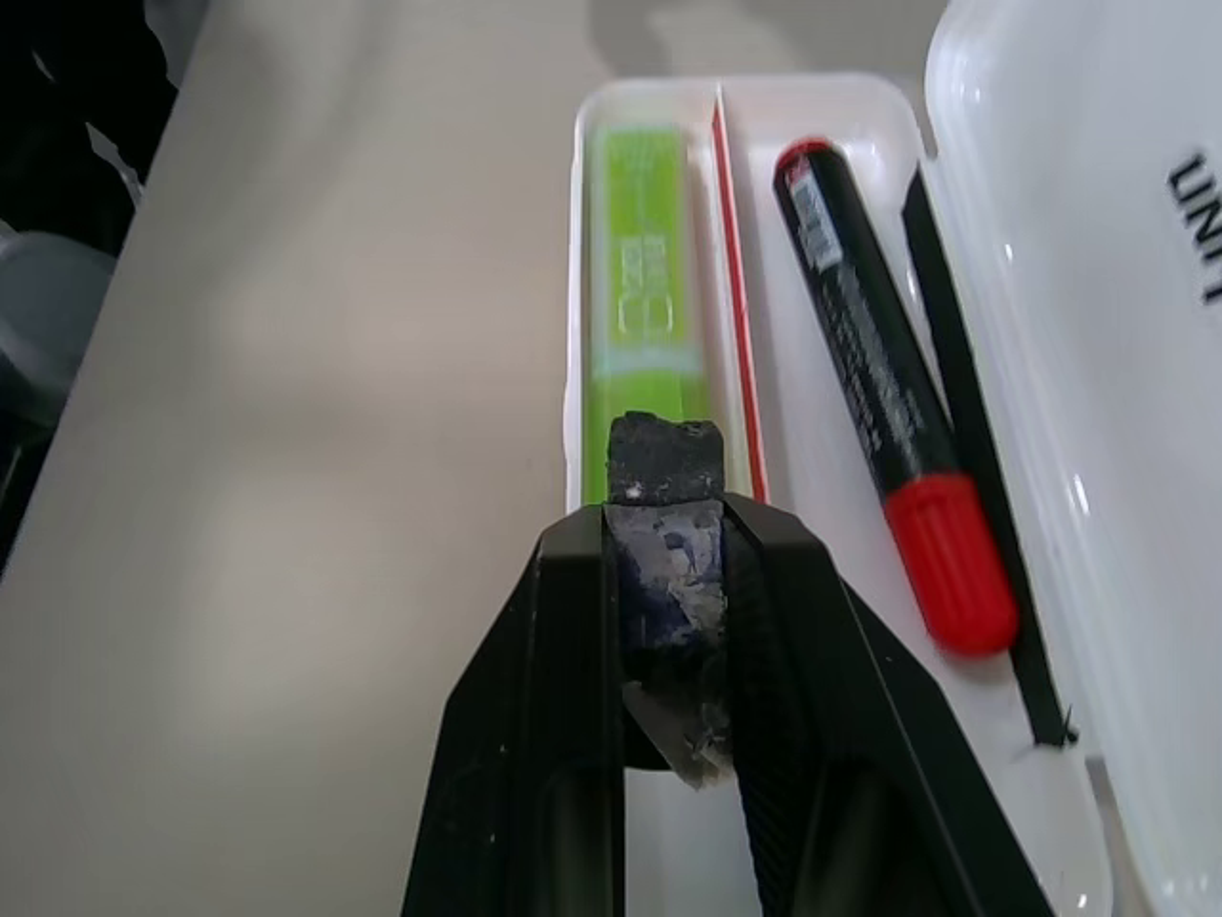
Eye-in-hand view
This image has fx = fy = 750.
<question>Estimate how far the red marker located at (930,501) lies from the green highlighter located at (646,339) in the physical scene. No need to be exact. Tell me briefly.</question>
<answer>Roughly 0.07 meters.</answer>
